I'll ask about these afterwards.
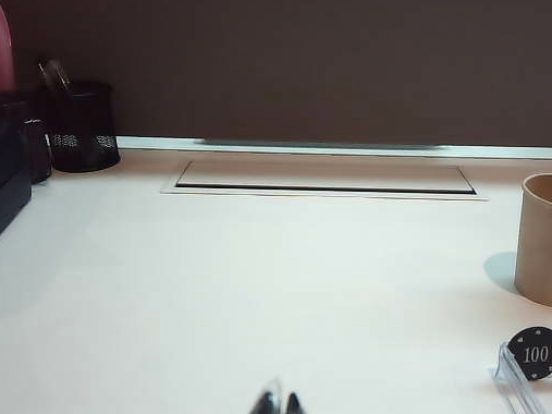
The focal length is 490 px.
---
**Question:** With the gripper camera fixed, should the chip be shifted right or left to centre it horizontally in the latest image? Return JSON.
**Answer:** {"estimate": "left"}

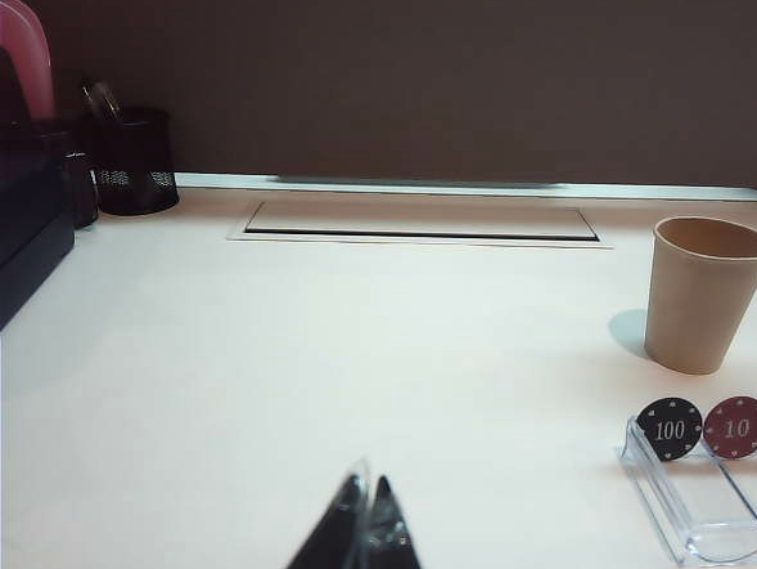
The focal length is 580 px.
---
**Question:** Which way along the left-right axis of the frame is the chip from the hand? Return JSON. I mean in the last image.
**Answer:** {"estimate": "right"}

